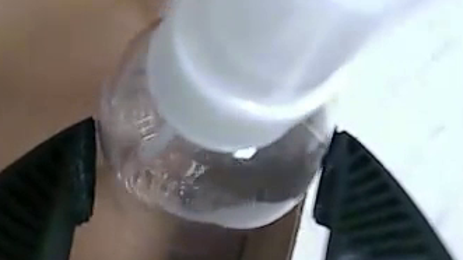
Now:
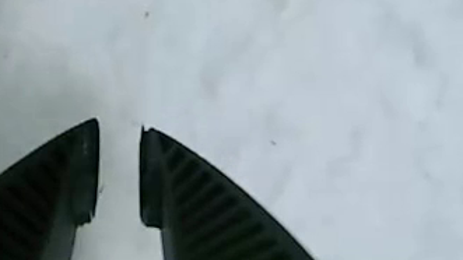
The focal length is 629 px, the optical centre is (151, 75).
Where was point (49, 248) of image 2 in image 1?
on the gripper
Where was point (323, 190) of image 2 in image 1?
out of view
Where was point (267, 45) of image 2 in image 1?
out of view
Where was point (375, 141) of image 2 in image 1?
out of view
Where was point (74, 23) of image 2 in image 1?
out of view
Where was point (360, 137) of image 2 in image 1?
out of view
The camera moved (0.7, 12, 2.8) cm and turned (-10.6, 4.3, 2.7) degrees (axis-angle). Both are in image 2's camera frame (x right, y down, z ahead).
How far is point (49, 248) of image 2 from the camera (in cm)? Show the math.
Same point in image 1: it moves with the camera, so can't triangulate
Estimated depth: about 10.2 cm
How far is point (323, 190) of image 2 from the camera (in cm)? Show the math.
Same point in image 1: out of view, so can't triangulate
Estimated depth: about 14.9 cm
